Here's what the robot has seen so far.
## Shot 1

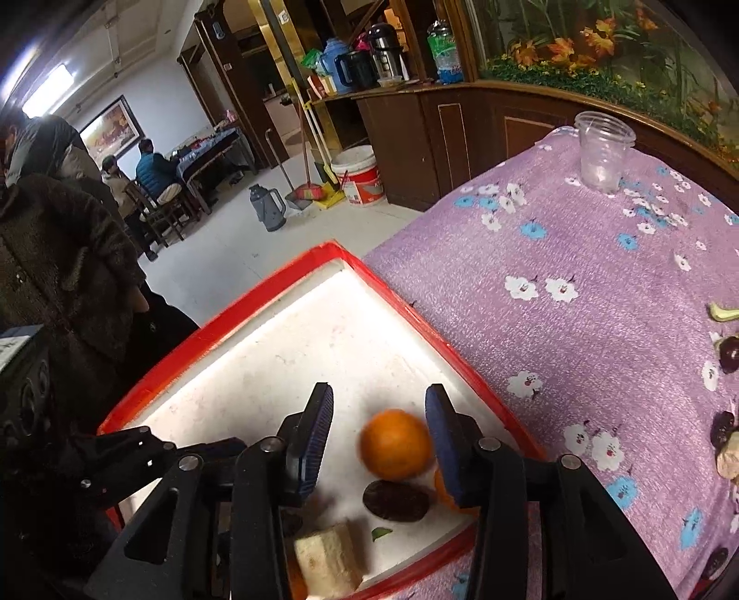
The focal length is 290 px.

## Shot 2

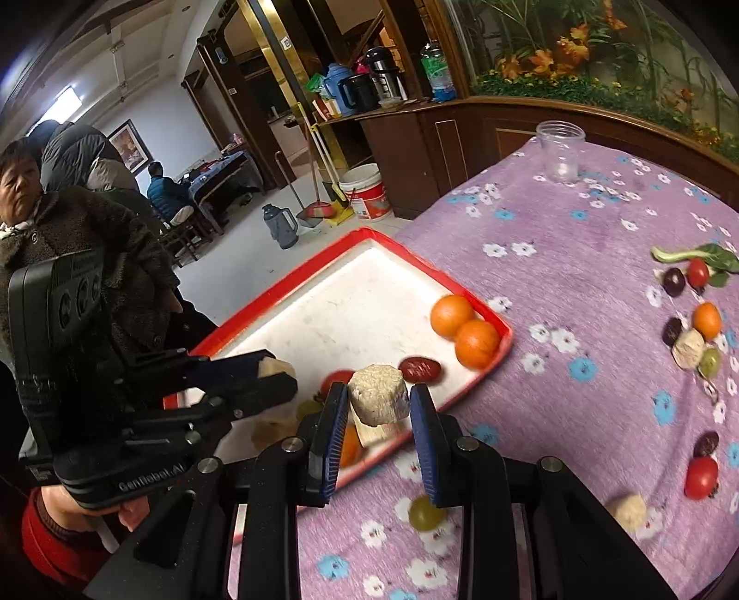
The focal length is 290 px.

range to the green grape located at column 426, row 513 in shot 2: 13.9 cm.
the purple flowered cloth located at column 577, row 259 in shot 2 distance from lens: 23.4 cm.
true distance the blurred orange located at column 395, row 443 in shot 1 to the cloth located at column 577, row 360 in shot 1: 12.6 cm.
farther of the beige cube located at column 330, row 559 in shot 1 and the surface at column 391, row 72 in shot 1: The surface at column 391, row 72 in shot 1.
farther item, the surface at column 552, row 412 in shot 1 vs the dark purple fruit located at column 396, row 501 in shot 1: The surface at column 552, row 412 in shot 1.
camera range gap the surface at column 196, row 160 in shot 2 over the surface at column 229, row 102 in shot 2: 114.1 cm.
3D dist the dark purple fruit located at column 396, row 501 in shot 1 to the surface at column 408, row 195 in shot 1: 163.7 cm.
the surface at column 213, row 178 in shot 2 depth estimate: 271.4 cm.
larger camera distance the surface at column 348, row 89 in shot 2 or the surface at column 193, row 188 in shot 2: The surface at column 193, row 188 in shot 2.
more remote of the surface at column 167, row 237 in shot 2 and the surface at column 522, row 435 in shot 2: The surface at column 167, row 237 in shot 2.
